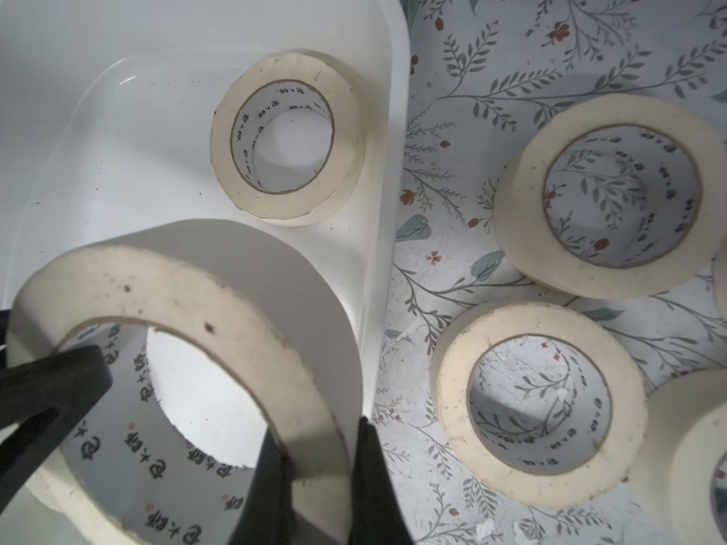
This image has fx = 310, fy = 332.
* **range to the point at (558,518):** 24.1 cm
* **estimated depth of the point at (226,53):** 26.5 cm
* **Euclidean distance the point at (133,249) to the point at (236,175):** 17.9 cm
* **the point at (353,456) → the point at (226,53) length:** 32.4 cm
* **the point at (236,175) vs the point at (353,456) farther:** the point at (236,175)
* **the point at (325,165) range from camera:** 22.1 cm
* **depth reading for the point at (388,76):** 17.7 cm
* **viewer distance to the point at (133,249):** 6.5 cm
